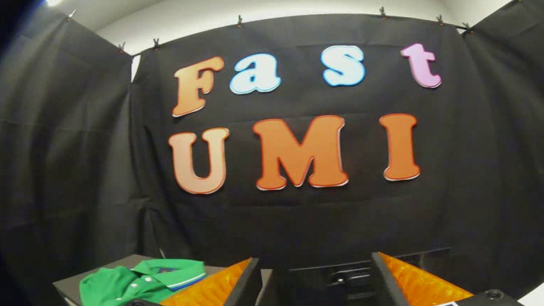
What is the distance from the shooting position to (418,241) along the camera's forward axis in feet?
2.682

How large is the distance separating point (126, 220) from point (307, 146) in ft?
3.206

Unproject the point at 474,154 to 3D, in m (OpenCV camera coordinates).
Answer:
(0.961, -0.003, 0.777)

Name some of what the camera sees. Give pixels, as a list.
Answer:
- green polo shirt [137,286]
- dark table [66,290]

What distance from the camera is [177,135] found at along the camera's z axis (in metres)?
1.054

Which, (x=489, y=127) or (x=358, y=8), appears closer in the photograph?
(x=489, y=127)

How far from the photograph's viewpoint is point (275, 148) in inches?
38.28

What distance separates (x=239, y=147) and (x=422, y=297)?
958 millimetres

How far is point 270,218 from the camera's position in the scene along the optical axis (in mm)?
950

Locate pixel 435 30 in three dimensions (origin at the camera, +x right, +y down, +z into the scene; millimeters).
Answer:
(935, -891, 913)

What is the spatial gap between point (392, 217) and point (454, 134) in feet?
1.832

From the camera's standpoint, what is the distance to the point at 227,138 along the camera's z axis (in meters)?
1.009

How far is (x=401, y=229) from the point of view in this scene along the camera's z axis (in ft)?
2.765

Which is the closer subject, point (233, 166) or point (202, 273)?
point (202, 273)

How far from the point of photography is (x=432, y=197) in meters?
0.829

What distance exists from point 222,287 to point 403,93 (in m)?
1.107

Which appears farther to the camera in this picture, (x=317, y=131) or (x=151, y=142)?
(x=151, y=142)

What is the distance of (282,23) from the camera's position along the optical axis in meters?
1.063
